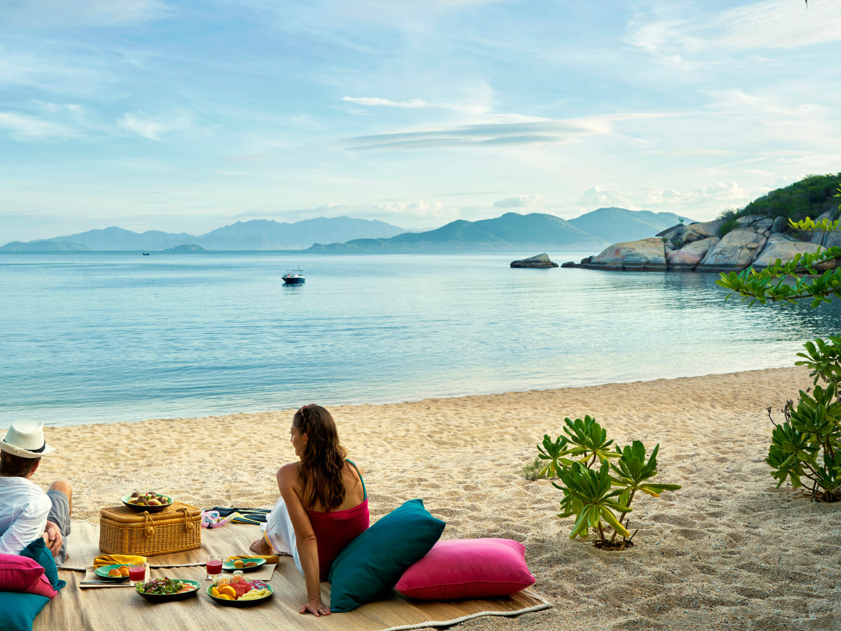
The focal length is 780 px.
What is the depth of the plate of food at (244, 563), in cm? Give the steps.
Endpoints: (222, 563), (266, 563)
Physical span ≈ 29.0 cm
Apparent span = 266 − 222 = 44 px
Depth = focal length × physical span / apparent span = 780 × 29.0 / 44 = 514.1 cm
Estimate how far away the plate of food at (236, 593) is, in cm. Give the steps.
Endpoints: (206, 591), (273, 591)
Physical span ≈ 40.2 cm
Apparent span = 273 − 206 = 67 px
Depth = focal length × physical span / apparent span = 780 × 40.2 / 67 = 468.0 cm
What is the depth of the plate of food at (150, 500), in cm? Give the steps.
Endpoints: (120, 498), (172, 502)
Physical span ≈ 37.7 cm
Apparent span = √((172 − 120)² + (502 − 498)²) = 52 px
Depth = focal length × physical span / apparent span = 780 × 37.7 / 52 = 565.5 cm
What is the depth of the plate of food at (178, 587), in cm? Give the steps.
Endpoints: (137, 592), (199, 585)
Physical span ≈ 37.8 cm
Apparent span = √((199 − 137)² + (592 − 585)²) = 62 px
Depth = focal length × physical span / apparent span = 780 × 37.8 / 62 = 475.5 cm
